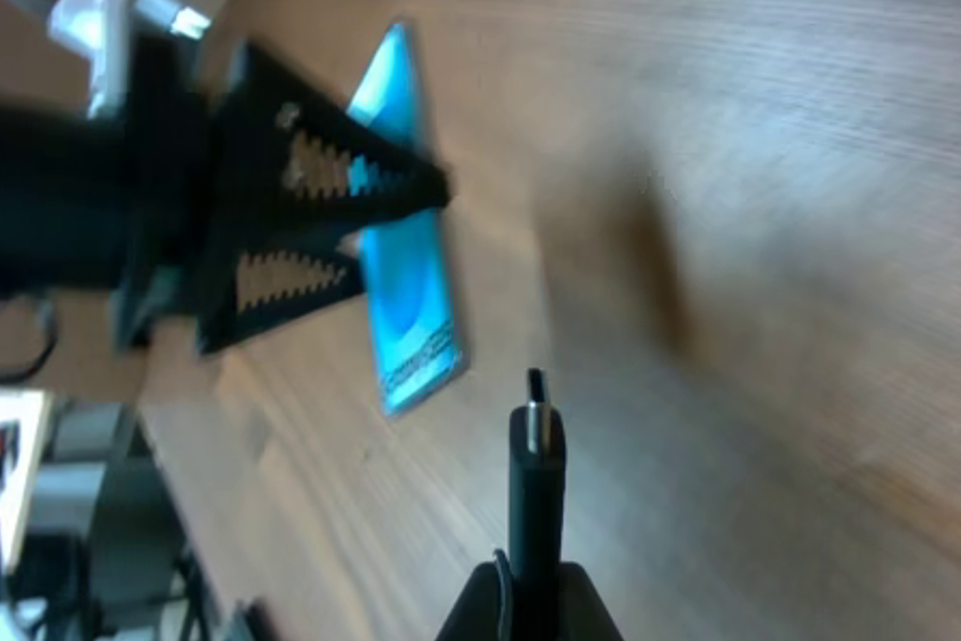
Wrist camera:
Compared with the fingertips, the phone located at (407, 278) sits off to the side by 0.048 m left.
The approach-axis offset between the TCP and the phone located at (407, 278) is 0.172 m.
